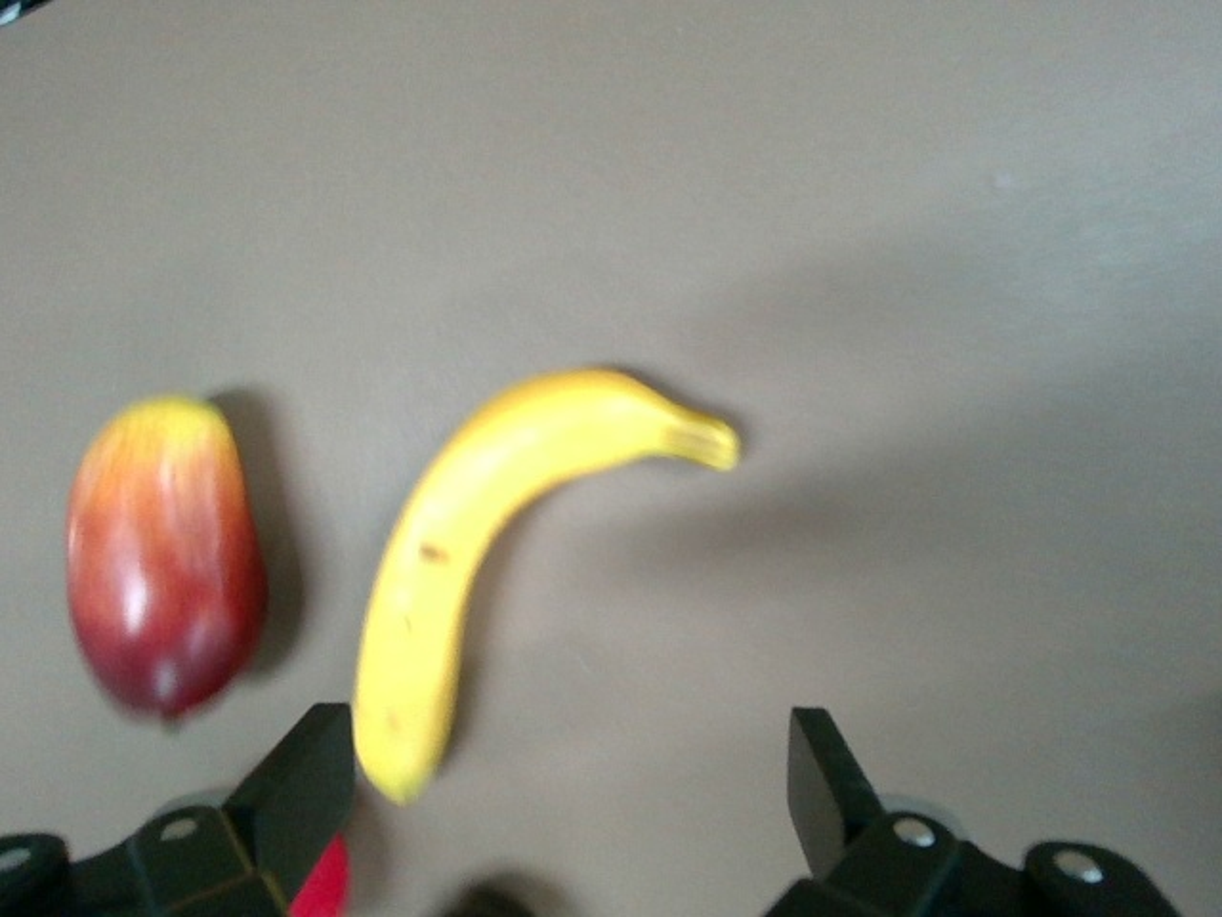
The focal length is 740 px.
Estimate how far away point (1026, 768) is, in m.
0.272
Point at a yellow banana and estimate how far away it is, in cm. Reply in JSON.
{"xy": [455, 512], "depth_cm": 25.2}
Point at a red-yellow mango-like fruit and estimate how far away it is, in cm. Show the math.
Position in the image: (161, 554)
Edge pixels: (127, 408), (193, 709)
Apparent size = √((193 − 127)² + (709 − 408)²) = 308 px
True size ≈ 11.2 cm
Depth = focal length × true size ÷ apparent size = 740 × 11.2 ÷ 308 = 26.9 cm
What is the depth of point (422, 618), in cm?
25.8
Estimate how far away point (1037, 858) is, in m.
0.098
